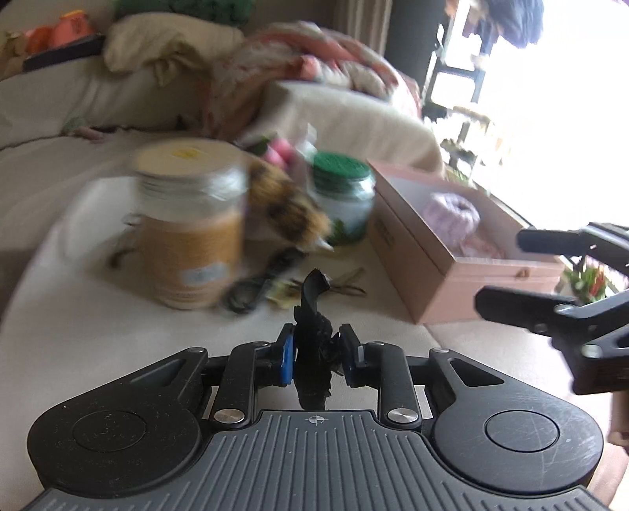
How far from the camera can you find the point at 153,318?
176mm

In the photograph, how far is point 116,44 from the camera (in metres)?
0.521

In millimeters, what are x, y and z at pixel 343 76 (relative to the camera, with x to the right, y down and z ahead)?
(54, -347, 478)

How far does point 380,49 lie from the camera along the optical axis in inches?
26.63

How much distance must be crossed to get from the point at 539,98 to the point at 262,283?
8.253 ft

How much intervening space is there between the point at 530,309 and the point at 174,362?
0.137m

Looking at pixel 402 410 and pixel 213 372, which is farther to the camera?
pixel 213 372

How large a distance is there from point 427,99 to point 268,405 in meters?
2.693

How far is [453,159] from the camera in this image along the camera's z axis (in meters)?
2.330

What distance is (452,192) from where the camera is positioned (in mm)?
378

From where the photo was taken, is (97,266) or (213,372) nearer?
(213,372)

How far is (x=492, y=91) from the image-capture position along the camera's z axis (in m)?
1.904

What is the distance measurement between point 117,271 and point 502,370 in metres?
0.328

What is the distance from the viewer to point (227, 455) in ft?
0.155

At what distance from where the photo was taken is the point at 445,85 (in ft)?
7.847

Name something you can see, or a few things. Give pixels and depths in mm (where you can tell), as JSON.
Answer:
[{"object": "black hair tie", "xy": [313, 315]}, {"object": "black cable", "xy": [252, 287]}, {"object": "box", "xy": [429, 271], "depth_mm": 213}]

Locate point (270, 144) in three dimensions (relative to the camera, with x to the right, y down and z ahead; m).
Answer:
(-0.038, -0.100, 0.240)

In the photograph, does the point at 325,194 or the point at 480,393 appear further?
the point at 325,194
